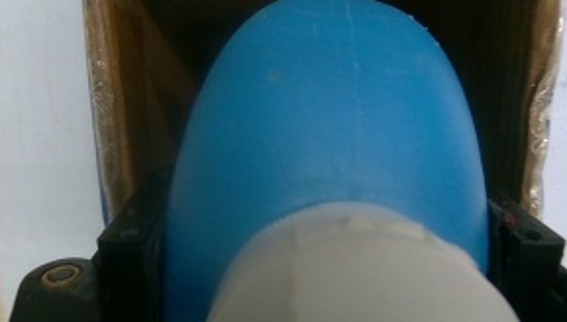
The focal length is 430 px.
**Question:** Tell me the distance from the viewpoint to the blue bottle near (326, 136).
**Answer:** Depth: 6.6 centimeters.

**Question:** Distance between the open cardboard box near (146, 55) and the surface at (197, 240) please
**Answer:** Best guess: 6.8 centimeters.

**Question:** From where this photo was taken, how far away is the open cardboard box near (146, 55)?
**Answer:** 11.6 centimeters or so.

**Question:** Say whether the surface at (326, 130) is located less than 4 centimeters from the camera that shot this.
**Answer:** No

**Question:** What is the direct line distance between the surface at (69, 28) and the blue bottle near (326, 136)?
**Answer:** The distance is about 24.3 centimeters.

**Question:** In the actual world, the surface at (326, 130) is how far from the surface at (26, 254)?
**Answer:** About 27.6 centimeters.

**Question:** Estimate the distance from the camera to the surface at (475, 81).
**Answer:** The depth is 11.6 centimeters.

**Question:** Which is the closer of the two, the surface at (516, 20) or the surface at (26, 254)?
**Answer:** The surface at (516, 20) is closer to the camera.

